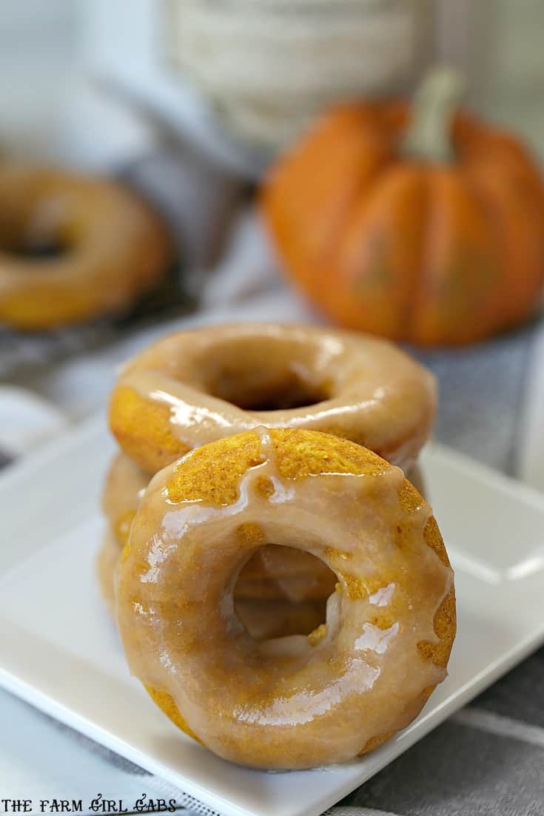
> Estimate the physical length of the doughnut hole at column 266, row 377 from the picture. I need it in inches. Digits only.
1.3
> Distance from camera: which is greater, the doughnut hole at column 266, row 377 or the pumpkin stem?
pumpkin stem
